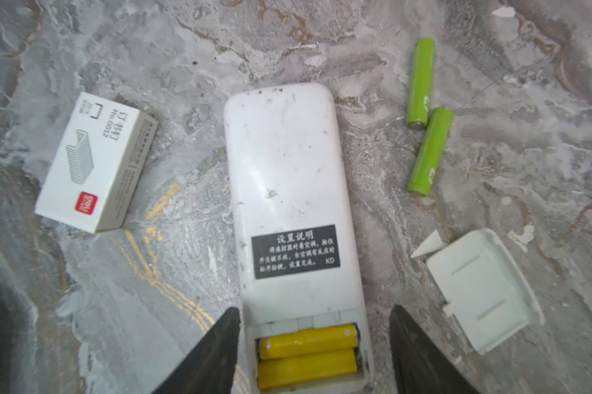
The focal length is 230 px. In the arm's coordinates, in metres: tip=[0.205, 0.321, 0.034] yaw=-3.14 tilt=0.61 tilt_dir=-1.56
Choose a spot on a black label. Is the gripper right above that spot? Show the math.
Black label: at (287, 253)
Spot straight below the gripper: (311, 314)
Gap right in the image ≈ -0.010 m
Gap up in the image ≈ 0.025 m
Image right, in the arm's axes = (cos(yaw), sin(yaw)) = (cos(-3.14), sin(-3.14)) = (-1.000, -0.002)
Image up, in the arm's axes = (-sin(yaw), cos(yaw)) = (0.002, -1.000)
Move = gap right * image right + gap up * image up = -0.010 * (-1.000, -0.002) + 0.025 * (0.002, -1.000) = (0.010, -0.025) m
Target = tip + move = (0.205, 0.321) + (0.010, -0.025) = (0.215, 0.296) m
Length of the move = sqrt(0.010^2 + (-0.025)^2) = 0.027 m
Lined up (within 0.02 m)? 0.027 >= 0.02, so no
